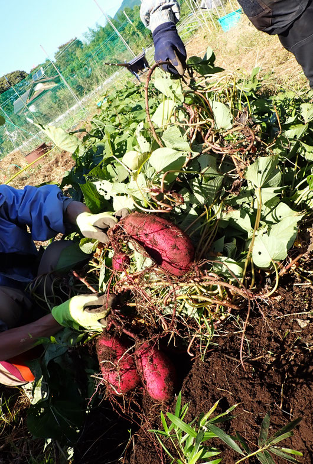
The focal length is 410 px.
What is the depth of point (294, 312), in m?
0.825
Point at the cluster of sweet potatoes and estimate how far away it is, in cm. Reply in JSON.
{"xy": [144, 354], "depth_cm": 86.2}
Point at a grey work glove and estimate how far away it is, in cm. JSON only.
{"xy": [99, 223], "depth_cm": 94.8}
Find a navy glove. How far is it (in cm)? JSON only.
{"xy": [169, 48], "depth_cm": 115.8}
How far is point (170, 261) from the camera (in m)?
0.796
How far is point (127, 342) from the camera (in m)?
0.910
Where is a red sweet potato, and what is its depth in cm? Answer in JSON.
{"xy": [160, 241], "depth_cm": 79.3}
